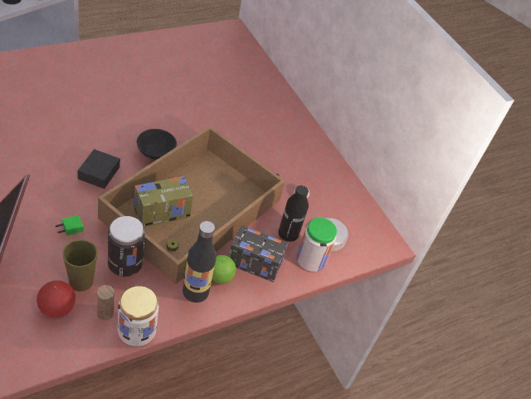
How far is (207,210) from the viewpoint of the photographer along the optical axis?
1.712m

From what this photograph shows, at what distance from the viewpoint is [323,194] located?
1.824 m

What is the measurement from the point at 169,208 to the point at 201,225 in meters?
0.265

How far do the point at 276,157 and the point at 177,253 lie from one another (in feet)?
1.436

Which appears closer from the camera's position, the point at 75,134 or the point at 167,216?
the point at 167,216

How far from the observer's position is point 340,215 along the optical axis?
1.784 metres

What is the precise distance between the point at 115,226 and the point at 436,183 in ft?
2.415

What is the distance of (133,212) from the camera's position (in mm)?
1668

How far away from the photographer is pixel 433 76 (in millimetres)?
1523

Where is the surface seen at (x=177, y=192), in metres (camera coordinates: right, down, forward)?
(-0.207, -0.017, 1.627)

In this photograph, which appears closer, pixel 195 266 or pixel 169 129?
pixel 195 266

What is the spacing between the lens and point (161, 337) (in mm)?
1461

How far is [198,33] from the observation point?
2199mm

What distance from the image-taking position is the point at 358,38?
173.9 centimetres

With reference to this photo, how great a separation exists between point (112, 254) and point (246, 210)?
1.094ft

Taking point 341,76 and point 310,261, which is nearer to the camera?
point 310,261

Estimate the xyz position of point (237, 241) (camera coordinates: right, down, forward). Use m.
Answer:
(-0.064, 0.096, 1.574)
